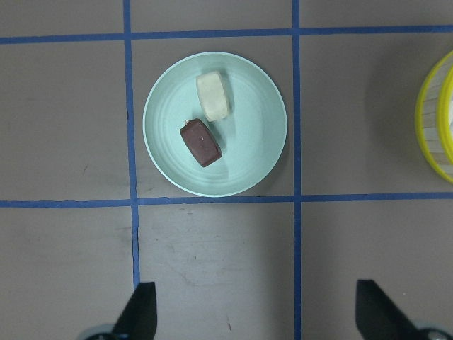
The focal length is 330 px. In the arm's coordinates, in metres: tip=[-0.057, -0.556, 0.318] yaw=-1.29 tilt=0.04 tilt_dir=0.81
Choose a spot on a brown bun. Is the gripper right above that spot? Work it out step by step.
Brown bun: at (200, 142)
Going straight down, the gripper lands at: (241, 194)
Error right in the image: about -0.054 m
Error up in the image: about 0.077 m
Image right, in the arm's axes = (cos(yaw), sin(yaw)) = (cos(-1.29), sin(-1.29)) = (0.277, -0.961)
Image up, in the arm's axes = (-sin(yaw), cos(yaw)) = (0.961, 0.277)
Move = error right * image right + error up * image up = -0.054 * (0.277, -0.961) + 0.077 * (0.961, 0.277) = (0.059, 0.073) m
New position = tip + move = (-0.057, -0.556) + (0.059, 0.073) = (0.002, -0.483) m
Distance to move = sqrt(0.059^2 + 0.073^2) = 0.094 m
Lined up (within 0.02 m)? 0.094 >= 0.02, so no
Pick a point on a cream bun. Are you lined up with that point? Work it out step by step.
Cream bun: at (213, 96)
Going straight down, the gripper lands at: (241, 194)
Error right in the image: about -0.037 m
Error up in the image: about 0.136 m
Image right, in the arm's axes = (cos(yaw), sin(yaw)) = (cos(-1.29), sin(-1.29)) = (0.277, -0.961)
Image up, in the arm's axes = (-sin(yaw), cos(yaw)) = (0.961, 0.277)
Move = error right * image right + error up * image up = -0.037 * (0.277, -0.961) + 0.136 * (0.961, 0.277) = (0.120, 0.073) m
New position = tip + move = (-0.057, -0.556) + (0.120, 0.073) = (0.063, -0.483) m
Distance to move = sqrt(0.120^2 + 0.073^2) = 0.140 m
Lined up (within 0.02 m)? 0.140 >= 0.02, so no
